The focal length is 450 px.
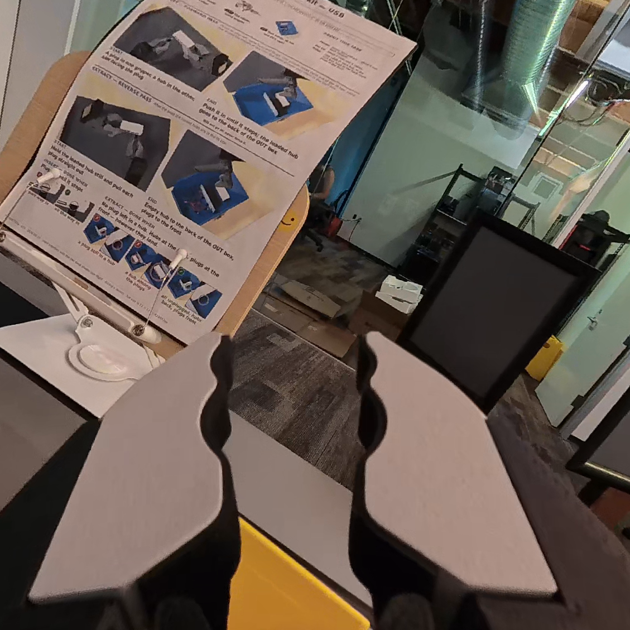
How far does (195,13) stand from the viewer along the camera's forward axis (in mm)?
538

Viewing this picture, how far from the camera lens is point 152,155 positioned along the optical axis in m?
0.487

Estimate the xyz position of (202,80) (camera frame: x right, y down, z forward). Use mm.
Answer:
(-121, -242, 501)

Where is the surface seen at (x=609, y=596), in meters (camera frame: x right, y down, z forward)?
(0.040, 0.039, 0.059)

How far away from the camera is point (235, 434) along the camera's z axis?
592 millimetres

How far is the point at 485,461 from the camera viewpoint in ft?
0.268

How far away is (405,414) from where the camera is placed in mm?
94

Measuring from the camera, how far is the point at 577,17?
4.470m

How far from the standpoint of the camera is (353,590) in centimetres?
45.2

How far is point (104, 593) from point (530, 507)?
0.067 m

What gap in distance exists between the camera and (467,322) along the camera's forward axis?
34.61 inches

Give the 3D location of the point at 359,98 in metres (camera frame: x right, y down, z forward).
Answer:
(0.044, -0.221, 0.502)

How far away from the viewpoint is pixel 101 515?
0.225 feet
